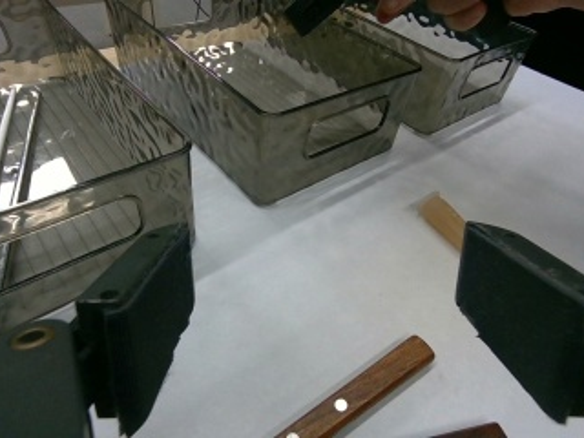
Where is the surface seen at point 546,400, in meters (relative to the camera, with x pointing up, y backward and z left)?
(-0.034, -0.072, -0.047)

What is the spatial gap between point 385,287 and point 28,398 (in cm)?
21.9

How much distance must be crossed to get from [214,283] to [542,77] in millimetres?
520

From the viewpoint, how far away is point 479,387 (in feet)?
0.68

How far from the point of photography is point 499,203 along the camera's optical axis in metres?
0.32

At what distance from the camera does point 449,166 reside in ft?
1.14

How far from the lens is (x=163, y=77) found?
0.33 metres

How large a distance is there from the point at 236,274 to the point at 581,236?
26.4cm

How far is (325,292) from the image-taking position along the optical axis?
24.1 centimetres

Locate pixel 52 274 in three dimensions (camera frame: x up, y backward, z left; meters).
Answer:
(-0.027, -0.194, 0.118)

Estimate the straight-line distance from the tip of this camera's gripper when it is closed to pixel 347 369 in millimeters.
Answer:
120

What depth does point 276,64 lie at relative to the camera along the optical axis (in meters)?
0.44

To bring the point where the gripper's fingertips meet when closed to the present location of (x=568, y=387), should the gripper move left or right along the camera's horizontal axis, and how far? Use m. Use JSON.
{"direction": "right", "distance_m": 0.038}

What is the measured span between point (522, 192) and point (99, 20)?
0.44m

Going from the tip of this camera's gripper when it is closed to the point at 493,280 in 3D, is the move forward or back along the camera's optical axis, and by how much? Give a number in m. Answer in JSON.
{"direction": "back", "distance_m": 0.028}

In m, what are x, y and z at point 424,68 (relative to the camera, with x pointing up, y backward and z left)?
(0.132, -0.344, -0.116)

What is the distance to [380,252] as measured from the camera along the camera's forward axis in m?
0.27

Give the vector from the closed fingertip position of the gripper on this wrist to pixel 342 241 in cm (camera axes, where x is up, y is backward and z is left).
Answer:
(-0.8, -15.9, -2.4)

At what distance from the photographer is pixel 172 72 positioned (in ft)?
1.02

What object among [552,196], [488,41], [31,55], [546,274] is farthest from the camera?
[488,41]

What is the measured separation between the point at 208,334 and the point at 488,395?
0.15m

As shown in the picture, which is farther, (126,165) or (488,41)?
(488,41)

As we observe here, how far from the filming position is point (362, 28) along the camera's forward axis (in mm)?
376

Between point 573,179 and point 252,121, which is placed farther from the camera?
point 573,179

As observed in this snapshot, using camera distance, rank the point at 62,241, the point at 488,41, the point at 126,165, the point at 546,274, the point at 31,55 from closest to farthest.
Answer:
the point at 546,274, the point at 62,241, the point at 126,165, the point at 31,55, the point at 488,41

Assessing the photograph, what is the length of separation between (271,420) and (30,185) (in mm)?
227

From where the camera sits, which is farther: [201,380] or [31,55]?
[31,55]
